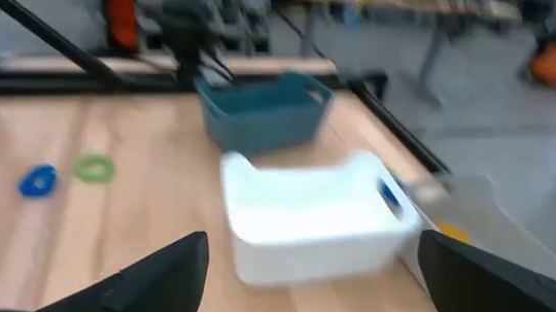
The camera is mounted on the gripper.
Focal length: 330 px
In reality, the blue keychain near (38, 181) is 4.4 cm wide.
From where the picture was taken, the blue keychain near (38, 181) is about 42.2 cm away.
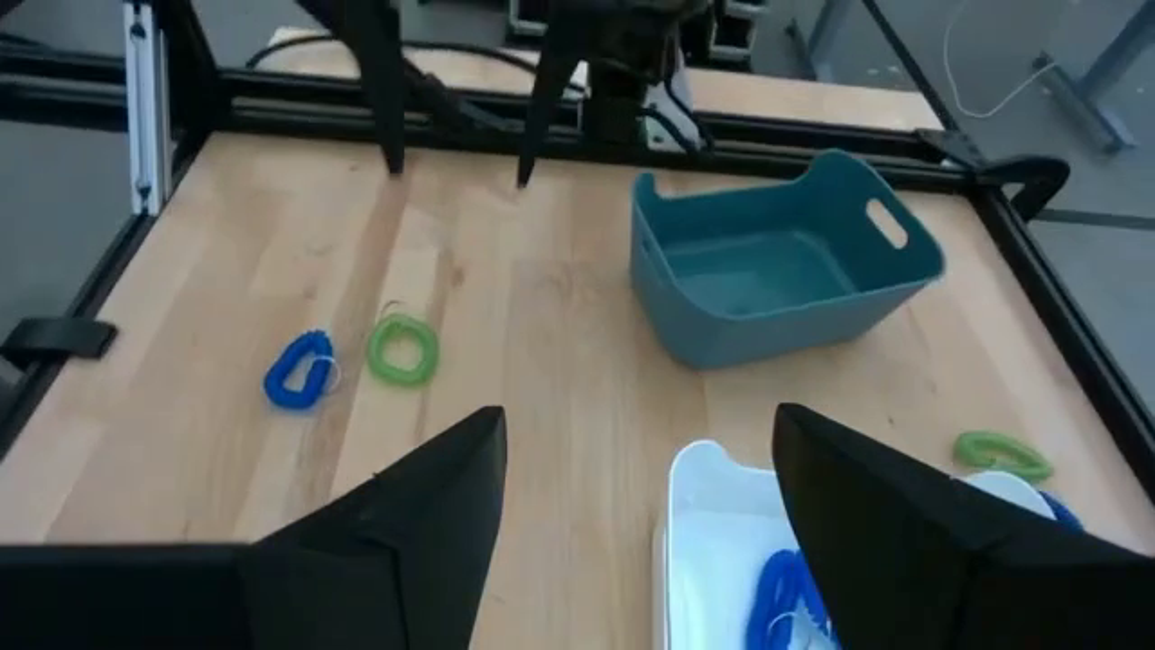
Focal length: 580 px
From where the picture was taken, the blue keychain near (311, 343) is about 38.9 cm away.
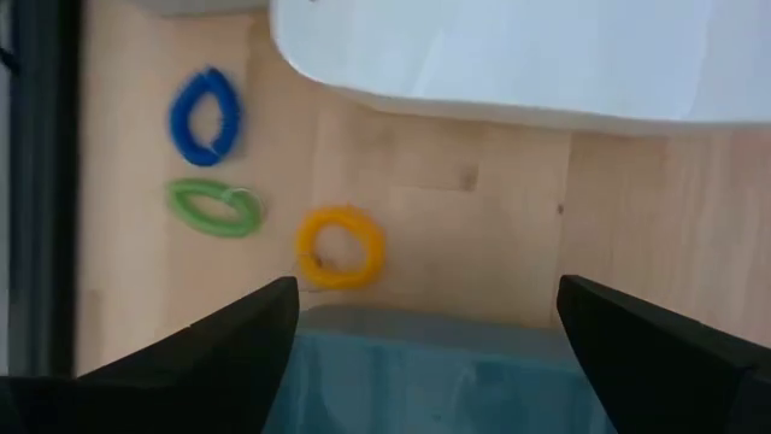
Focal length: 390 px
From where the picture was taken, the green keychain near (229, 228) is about 22.5 cm away.
